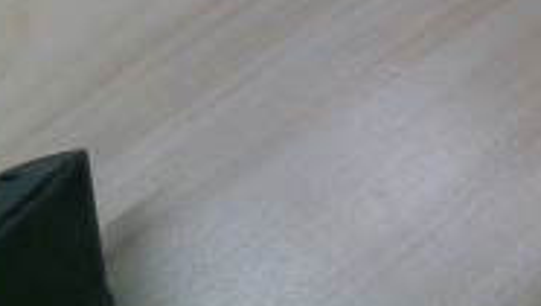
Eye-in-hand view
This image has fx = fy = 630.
How far does pixel (1, 42) lie from the point of view of this shot, in cm?

13

Is pixel (295, 266) or pixel (18, 208) the nearer one?

pixel (18, 208)

Guess how far pixel (359, 225) is from the lens. Use cm.

11

Work out how far pixel (408, 193) is from the camera's viewpoint. Use cm.

11

the camera and pixel (266, 161) more than 19 cm apart?

No.

Is pixel (289, 176) more distant from the camera than 6 cm?

Yes.

